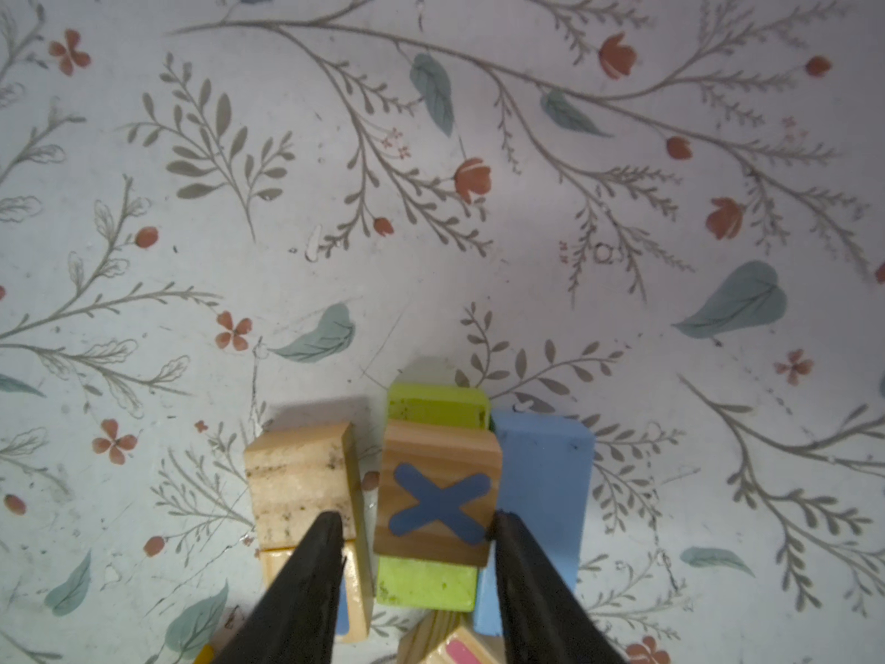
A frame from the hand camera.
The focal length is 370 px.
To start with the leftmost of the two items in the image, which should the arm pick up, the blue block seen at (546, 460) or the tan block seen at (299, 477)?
the tan block
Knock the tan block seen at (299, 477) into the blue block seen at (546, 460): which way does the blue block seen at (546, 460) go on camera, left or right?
right
